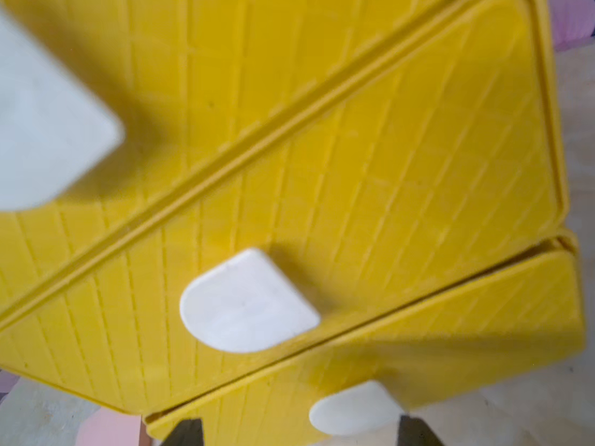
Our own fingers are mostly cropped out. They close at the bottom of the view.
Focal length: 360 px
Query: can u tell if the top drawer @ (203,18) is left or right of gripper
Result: left
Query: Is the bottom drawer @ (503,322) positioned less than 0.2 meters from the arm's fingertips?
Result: yes
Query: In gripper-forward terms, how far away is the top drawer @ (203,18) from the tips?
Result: 0.4 inches
